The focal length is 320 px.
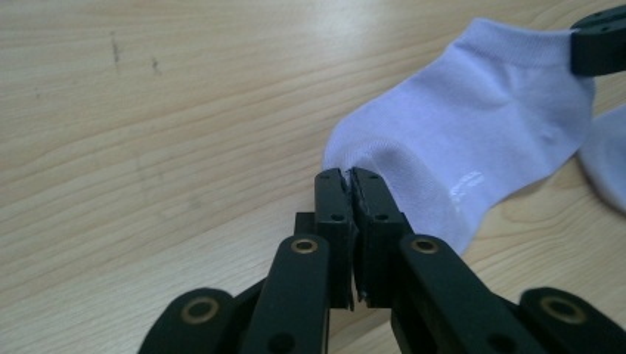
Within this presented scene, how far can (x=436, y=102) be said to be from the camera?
17.3 cm

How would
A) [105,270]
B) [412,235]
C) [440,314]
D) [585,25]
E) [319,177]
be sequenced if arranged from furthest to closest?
1. [585,25]
2. [105,270]
3. [319,177]
4. [412,235]
5. [440,314]

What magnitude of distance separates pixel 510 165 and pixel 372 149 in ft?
0.33

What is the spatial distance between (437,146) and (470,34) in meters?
0.06

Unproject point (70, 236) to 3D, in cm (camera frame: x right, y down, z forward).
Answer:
(-10.5, 2.6, 13.8)

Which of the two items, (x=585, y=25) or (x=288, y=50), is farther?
(x=288, y=50)

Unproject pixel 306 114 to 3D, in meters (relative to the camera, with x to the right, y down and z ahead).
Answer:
(-0.003, -0.036, 0.186)

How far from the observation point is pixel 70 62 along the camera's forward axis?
186 mm

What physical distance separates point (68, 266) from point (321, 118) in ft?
0.46

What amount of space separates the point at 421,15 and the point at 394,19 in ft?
0.08

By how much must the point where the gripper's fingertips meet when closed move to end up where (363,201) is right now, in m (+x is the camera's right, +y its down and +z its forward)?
(0.003, 0.000, -0.027)

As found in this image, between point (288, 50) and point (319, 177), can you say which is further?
point (288, 50)

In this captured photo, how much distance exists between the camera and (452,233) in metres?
0.14

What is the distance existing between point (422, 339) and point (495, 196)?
0.425 ft

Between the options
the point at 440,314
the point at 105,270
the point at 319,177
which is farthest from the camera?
the point at 105,270

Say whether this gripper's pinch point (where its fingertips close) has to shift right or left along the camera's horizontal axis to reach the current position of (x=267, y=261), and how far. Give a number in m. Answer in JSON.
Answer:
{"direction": "left", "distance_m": 0.030}

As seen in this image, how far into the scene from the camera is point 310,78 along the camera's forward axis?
0.20 m

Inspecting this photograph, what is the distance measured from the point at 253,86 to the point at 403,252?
0.498ft

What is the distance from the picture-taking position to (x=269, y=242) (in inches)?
5.76

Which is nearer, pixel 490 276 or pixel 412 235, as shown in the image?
pixel 412 235

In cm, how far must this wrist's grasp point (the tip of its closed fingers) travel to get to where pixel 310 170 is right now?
5.7

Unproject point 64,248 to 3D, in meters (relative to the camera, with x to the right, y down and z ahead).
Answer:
(-0.106, 0.031, 0.135)

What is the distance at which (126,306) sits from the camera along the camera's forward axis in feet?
0.42

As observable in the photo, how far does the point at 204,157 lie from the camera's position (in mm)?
165

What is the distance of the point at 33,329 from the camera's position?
0.12 metres

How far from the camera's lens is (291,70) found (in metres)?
0.20

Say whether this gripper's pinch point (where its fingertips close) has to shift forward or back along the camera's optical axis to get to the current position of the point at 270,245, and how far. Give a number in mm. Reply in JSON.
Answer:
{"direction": "forward", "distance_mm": 33}
